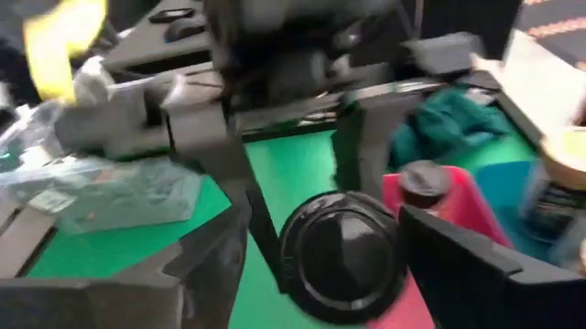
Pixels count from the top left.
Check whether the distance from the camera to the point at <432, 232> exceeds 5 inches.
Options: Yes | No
No
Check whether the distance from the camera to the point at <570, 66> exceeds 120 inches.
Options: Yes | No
No
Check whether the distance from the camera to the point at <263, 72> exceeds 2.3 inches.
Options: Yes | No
Yes
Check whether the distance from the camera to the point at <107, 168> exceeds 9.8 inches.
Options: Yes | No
Yes
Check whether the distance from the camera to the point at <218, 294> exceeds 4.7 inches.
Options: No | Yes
No
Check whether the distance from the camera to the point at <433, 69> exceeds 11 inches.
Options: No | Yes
No
